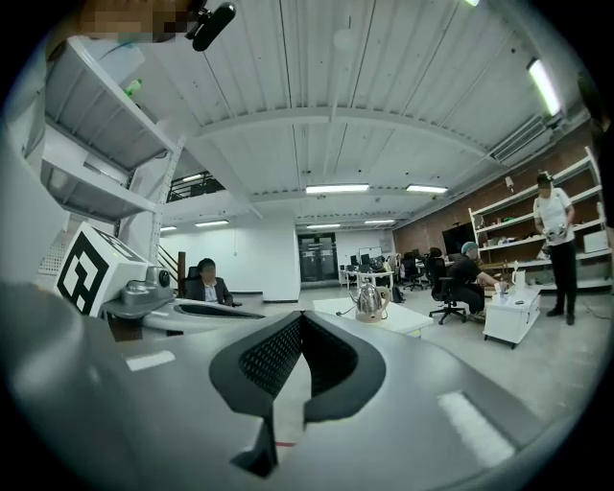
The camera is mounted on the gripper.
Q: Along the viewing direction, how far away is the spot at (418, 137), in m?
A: roughly 1.646 meters
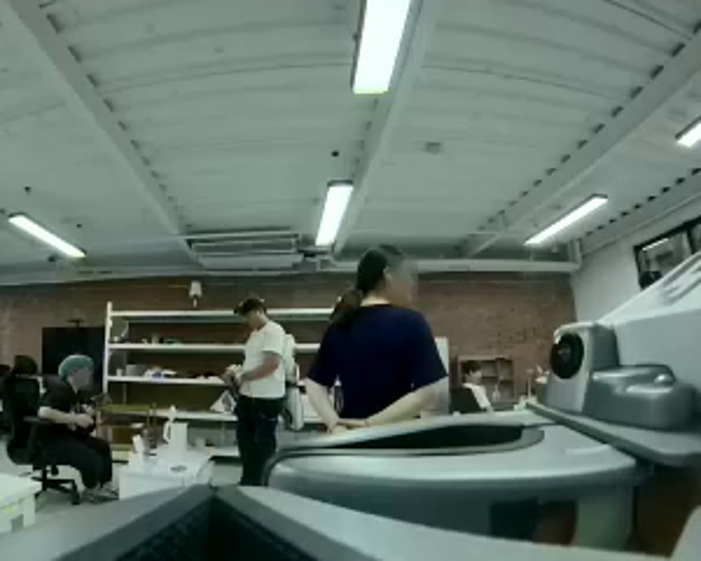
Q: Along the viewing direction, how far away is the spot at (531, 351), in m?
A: roughly 5.341 meters
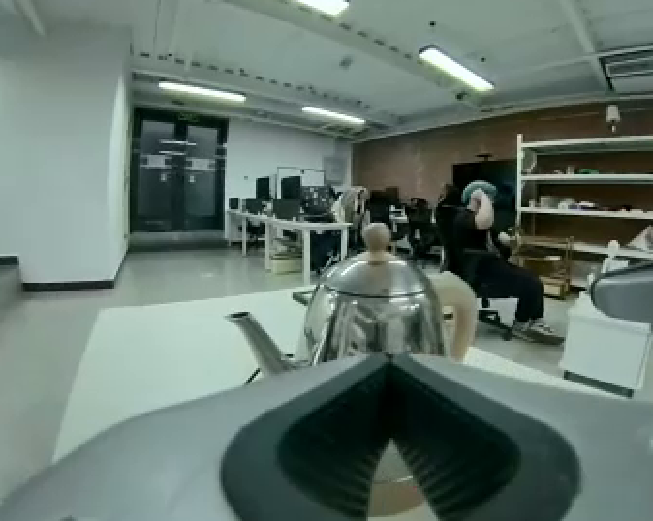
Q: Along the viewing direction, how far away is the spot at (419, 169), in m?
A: roughly 4.988 meters
